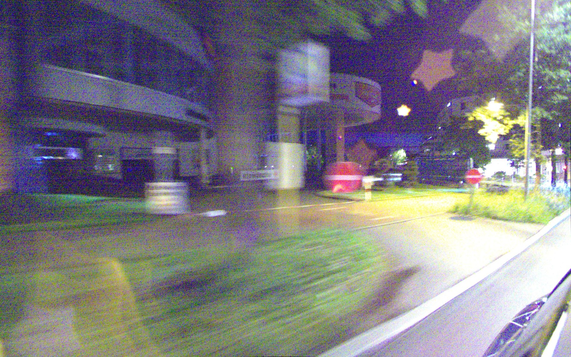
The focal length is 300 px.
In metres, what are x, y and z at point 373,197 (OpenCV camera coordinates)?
(4.71, 1.08, 15.04)

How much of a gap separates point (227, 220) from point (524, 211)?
1005 centimetres

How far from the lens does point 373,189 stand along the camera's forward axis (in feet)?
68.1

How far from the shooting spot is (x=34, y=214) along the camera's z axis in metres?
6.52

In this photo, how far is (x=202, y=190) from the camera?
809 inches

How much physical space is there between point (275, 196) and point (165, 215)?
867 centimetres

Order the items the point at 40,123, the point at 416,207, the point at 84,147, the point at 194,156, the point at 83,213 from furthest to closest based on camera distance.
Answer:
the point at 194,156
the point at 84,147
the point at 40,123
the point at 416,207
the point at 83,213

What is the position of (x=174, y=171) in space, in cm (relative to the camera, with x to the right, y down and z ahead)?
(-1499, -48, 4130)

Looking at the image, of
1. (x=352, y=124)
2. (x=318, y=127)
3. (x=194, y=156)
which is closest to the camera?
(x=194, y=156)

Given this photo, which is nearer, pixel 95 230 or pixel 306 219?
pixel 95 230

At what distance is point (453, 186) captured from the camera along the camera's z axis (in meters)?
25.8

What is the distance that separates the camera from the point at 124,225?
262 inches

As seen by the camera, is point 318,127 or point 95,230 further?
point 318,127

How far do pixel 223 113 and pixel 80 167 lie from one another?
19.6 m

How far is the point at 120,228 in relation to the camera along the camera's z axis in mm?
6357

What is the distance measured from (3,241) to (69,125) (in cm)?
2419

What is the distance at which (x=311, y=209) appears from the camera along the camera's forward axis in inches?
411

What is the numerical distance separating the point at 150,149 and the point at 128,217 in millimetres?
1973

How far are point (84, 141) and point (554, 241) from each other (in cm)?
3950

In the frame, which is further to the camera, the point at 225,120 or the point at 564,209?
the point at 225,120

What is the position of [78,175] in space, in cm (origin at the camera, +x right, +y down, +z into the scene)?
(-2202, 3, 3207)

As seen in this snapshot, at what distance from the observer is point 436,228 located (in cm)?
783

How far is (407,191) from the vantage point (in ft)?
64.5
